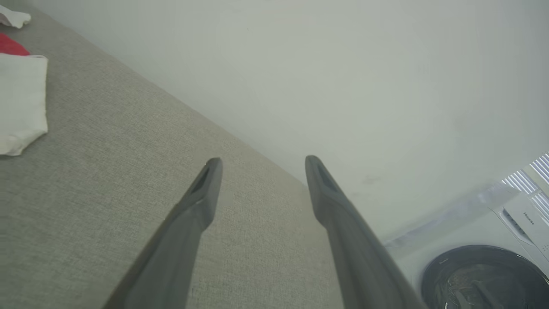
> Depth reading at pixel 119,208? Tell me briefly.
The depth of pixel 119,208 is 18.7 cm.
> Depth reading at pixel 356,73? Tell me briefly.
The depth of pixel 356,73 is 59.7 cm.
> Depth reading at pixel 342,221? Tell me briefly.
The depth of pixel 342,221 is 7.0 cm.
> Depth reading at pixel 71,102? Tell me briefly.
The depth of pixel 71,102 is 22.4 cm.
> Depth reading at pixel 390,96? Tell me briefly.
The depth of pixel 390,96 is 65.2 cm.
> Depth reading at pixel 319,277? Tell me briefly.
The depth of pixel 319,277 is 32.3 cm.
